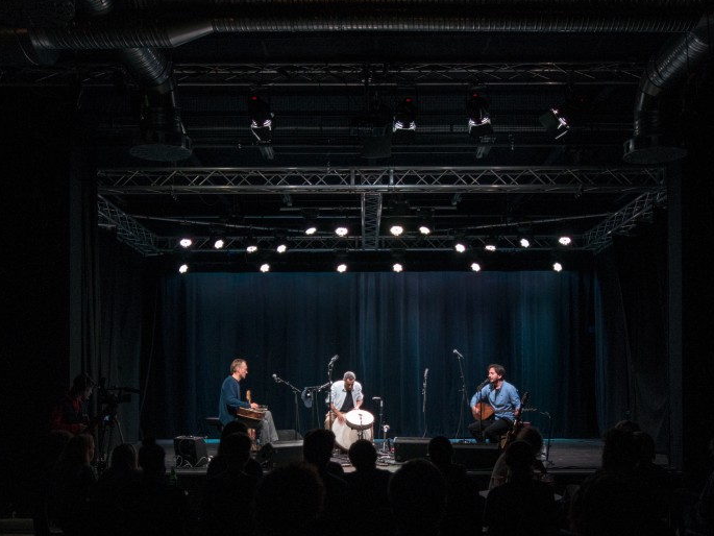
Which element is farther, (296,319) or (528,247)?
(296,319)

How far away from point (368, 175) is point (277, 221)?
385 centimetres

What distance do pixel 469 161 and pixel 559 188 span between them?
1450 millimetres

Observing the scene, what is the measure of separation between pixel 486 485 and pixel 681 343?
2.67 meters

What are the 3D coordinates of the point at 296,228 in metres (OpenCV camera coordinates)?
(-1.08, -0.70, 14.28)

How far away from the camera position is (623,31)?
18.1 feet

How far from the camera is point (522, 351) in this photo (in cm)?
1580

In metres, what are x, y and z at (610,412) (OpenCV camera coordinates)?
(4.68, 2.67, 14.77)

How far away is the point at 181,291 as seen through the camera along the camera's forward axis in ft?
52.2

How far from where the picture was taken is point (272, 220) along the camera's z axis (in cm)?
1442

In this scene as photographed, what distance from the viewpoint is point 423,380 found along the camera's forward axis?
1590 centimetres

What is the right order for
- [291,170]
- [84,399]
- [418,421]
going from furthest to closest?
[418,421]
[291,170]
[84,399]

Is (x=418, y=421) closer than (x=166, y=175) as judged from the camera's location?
No

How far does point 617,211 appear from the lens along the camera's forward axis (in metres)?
12.7

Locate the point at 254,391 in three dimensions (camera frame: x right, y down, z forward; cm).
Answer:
(-202, 244, 1574)

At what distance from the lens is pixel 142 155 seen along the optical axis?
7225mm

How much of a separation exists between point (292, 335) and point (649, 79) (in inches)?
406

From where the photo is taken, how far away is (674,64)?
6.33 meters

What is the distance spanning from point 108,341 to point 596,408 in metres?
9.19

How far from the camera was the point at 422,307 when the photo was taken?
1602cm

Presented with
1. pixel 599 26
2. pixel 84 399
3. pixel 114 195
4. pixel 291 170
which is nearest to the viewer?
pixel 599 26

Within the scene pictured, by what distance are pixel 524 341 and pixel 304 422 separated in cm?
462
